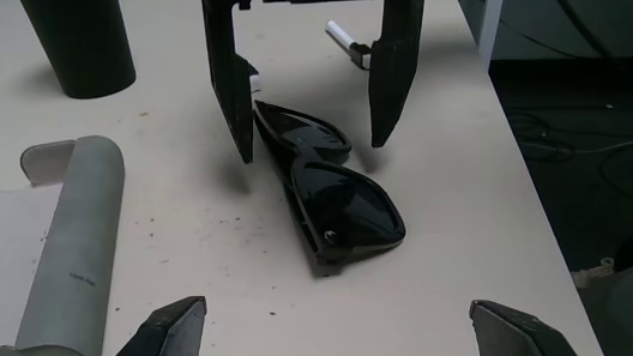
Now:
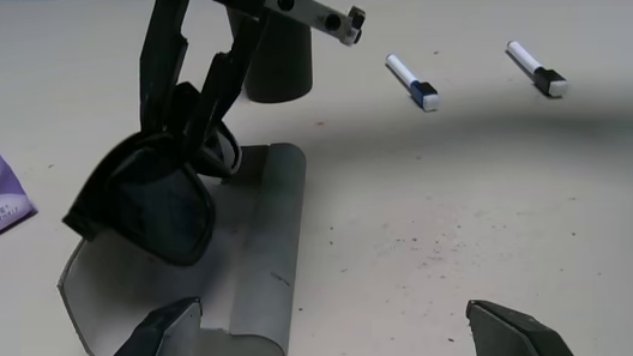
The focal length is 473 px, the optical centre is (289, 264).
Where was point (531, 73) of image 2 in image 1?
[347, 49]
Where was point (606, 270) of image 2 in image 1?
[414, 223]
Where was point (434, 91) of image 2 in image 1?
[255, 72]
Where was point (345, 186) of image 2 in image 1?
[168, 174]
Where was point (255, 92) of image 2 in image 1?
[70, 86]
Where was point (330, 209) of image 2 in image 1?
[151, 200]
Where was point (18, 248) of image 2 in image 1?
out of view
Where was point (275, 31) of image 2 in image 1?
[78, 19]
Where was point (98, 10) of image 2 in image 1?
out of view
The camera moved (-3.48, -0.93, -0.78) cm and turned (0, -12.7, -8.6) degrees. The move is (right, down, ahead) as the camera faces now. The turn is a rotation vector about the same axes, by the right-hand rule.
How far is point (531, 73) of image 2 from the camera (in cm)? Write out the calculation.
Match in image 1: (347, 49)
Lens distortion: small
Without the rotation = (347, 49) rotated by (0, 12.7, 8.6) degrees = (492, 56)
Parallax in x = 492 − 531 = -39 px
Pixels from centre = 492 − 289 = 203 px
Depth = (focal length × move right − pixels from centre × move ahead) ÷ parallax = (473 × (-3.48) − 203 × (-0.78)) ÷ (-39) = (-1646.04 − (-158.34)) ÷ (-39) = -1487.7 ÷ (-39) = 38.1 cm
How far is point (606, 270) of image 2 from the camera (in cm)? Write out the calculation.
Match in image 1: (414, 223)
Lens distortion: small
Without the rotation = (414, 223) rotated by (0, 12.7, 8.6) degrees = (540, 249)
Parallax in x = 540 − 606 = -66 px
Pixels from centre = 540 − 289 = 251 px
Depth = (focal length × move right − pixels from centre × move ahead) ÷ parallax = (473 × (-3.48) − 251 × (-0.78)) ÷ (-66) = (-1646.04 − (-195.78)) ÷ (-66) = -1450.26 ÷ (-66) = 22.0 cm
